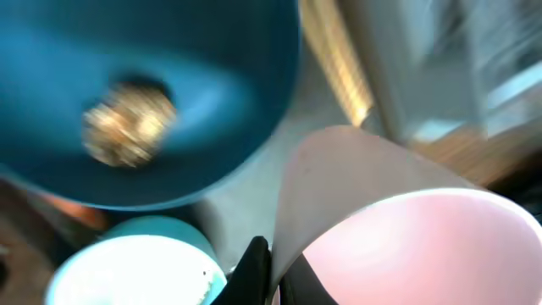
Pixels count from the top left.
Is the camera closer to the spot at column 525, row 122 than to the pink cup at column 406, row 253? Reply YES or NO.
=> NO
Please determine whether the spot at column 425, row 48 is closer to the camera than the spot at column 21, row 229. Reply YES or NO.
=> YES
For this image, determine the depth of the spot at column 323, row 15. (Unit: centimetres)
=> 20.2 centimeters
